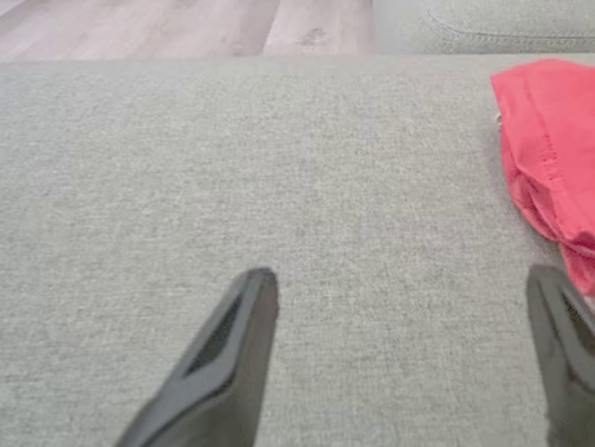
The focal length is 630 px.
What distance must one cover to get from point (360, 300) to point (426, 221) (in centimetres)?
5.0

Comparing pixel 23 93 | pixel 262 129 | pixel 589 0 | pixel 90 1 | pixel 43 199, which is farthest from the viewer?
pixel 90 1

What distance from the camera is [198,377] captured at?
0.082m

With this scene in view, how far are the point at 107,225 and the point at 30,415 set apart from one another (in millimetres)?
86

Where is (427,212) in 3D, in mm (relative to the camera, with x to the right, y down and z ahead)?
(51, -4, 243)

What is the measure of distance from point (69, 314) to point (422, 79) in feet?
0.782

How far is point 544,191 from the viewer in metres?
0.219

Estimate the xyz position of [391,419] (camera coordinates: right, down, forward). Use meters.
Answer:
(0.026, 0.054, 0.171)

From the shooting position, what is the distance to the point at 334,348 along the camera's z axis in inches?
7.56

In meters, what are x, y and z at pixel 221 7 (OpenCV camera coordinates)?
(-0.207, -0.607, 1.828)

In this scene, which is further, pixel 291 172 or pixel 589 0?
pixel 589 0

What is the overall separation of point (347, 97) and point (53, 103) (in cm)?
16.0

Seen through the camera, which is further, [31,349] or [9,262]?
[9,262]

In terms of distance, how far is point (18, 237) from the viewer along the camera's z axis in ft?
0.831

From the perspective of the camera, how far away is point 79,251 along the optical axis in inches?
9.50

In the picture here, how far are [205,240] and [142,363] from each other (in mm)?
58

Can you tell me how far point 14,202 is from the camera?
274 mm

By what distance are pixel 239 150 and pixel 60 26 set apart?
1599 mm

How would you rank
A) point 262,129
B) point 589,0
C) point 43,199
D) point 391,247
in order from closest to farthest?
point 391,247, point 43,199, point 262,129, point 589,0

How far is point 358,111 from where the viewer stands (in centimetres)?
32.2

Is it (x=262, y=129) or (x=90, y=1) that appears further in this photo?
(x=90, y=1)

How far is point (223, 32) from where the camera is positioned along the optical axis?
1.638 meters

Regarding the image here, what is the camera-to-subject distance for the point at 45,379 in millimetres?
194
